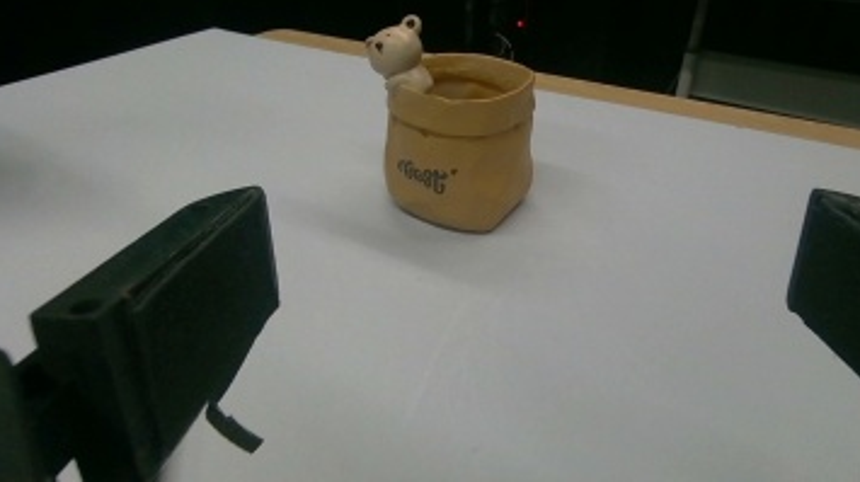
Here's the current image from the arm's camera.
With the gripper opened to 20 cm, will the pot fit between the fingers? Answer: Yep.
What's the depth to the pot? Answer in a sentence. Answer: By my estimate, the pot is 25.6 cm from the camera.
